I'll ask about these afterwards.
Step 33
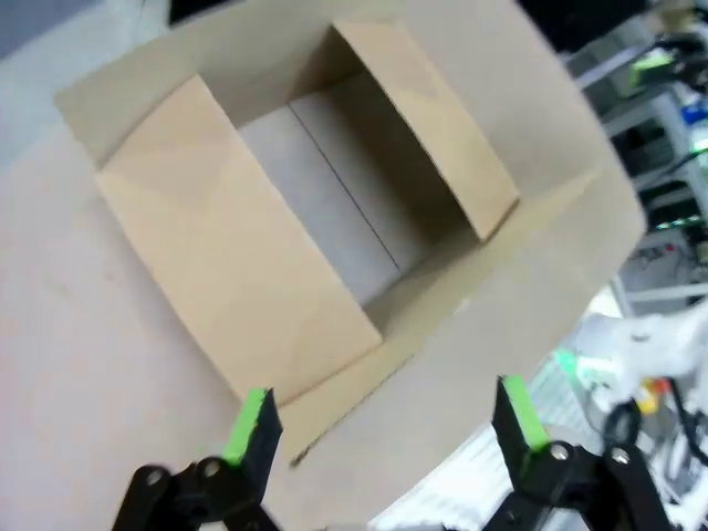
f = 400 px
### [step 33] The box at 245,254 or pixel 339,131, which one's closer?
The box at 245,254.

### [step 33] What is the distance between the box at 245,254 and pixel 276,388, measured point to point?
0.109m.

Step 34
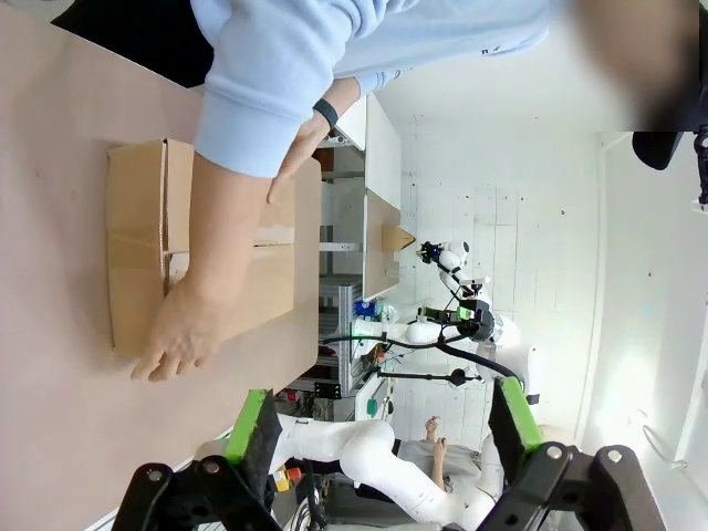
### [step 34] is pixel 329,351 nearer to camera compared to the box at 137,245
No.

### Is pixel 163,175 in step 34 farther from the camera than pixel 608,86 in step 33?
No.

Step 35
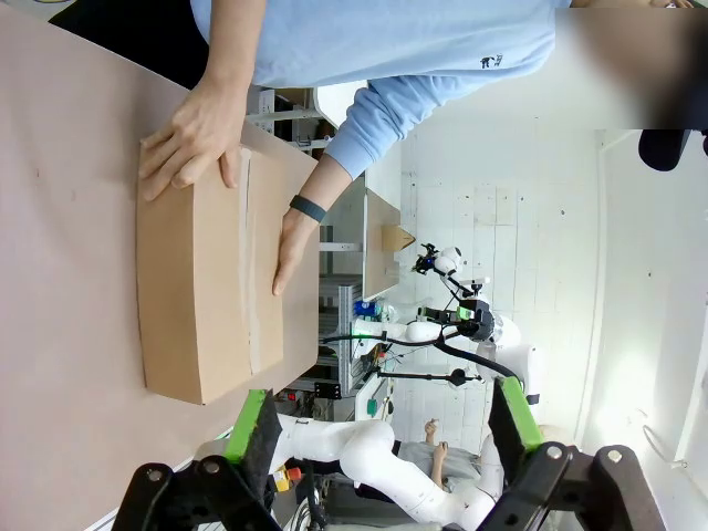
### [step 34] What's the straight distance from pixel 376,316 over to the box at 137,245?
1.923m.

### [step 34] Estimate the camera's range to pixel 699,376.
1.395m.

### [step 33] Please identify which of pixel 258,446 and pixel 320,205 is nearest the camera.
Pixel 258,446.

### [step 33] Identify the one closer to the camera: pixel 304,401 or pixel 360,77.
Pixel 304,401.

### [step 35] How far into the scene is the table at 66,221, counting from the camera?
0.358m.

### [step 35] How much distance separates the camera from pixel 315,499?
1.248m.

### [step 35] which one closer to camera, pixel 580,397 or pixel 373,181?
Pixel 373,181.

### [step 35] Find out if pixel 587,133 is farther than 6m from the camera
No.

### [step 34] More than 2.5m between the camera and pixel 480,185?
Yes.

